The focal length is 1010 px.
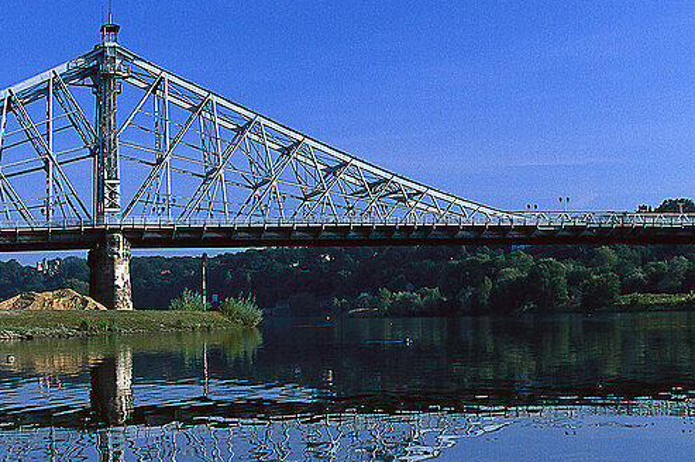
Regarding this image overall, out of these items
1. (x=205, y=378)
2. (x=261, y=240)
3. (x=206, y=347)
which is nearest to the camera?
(x=205, y=378)

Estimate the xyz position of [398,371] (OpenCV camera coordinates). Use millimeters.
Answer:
(1634, 4462, 32047)

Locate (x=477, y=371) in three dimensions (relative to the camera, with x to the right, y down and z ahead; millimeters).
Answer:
(3981, 4314, 30698)

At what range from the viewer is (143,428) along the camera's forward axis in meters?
18.0

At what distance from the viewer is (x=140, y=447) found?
15563mm

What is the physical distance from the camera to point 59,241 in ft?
267

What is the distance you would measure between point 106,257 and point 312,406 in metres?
62.2

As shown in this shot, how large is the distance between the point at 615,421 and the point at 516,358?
19622mm

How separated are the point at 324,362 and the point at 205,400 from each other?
47.6 ft

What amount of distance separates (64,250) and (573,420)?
232 ft

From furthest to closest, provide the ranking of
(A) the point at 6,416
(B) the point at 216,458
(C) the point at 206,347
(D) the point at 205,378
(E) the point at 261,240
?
1. (E) the point at 261,240
2. (C) the point at 206,347
3. (D) the point at 205,378
4. (A) the point at 6,416
5. (B) the point at 216,458

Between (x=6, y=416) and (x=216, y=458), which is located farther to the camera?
(x=6, y=416)

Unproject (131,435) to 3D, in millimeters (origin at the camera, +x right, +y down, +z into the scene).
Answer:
(-3460, 3354, 17003)

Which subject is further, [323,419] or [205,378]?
[205,378]

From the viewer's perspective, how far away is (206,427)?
712 inches

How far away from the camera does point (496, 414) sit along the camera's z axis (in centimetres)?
1883

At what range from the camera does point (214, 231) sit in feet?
269

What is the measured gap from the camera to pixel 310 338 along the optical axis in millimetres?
64818

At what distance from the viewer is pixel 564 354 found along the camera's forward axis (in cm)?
3830

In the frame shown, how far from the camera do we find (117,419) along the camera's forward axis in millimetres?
19673

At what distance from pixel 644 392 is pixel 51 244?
219ft

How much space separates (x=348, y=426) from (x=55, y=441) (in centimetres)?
475
